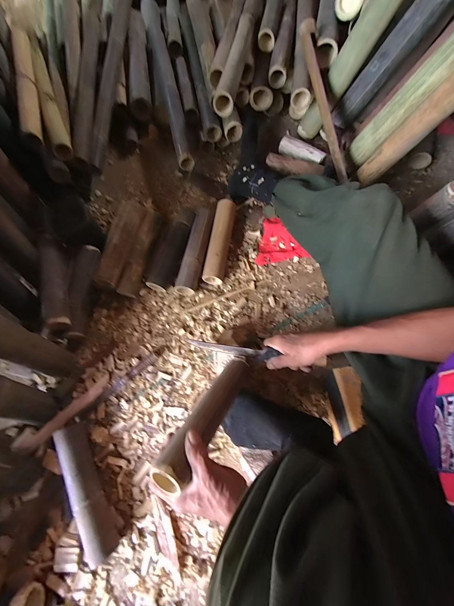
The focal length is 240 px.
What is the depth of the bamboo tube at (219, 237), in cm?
69.3
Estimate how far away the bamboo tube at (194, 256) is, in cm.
68.9
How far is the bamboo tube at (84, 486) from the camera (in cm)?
50.9
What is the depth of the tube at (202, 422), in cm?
43.9
